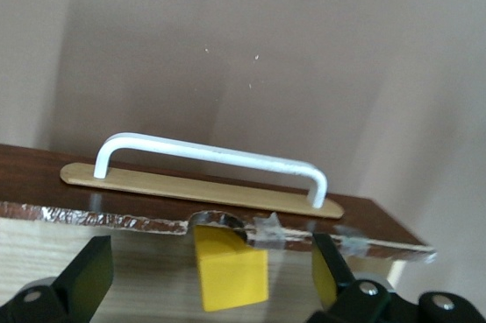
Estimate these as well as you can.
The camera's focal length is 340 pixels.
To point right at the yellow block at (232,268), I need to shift 0.4 inches right and 2.1 inches down.
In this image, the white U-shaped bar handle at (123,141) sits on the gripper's left.
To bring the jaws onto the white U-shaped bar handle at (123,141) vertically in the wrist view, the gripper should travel 1.5 inches up.
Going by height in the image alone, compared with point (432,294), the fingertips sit higher.
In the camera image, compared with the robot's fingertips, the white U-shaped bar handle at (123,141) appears higher.
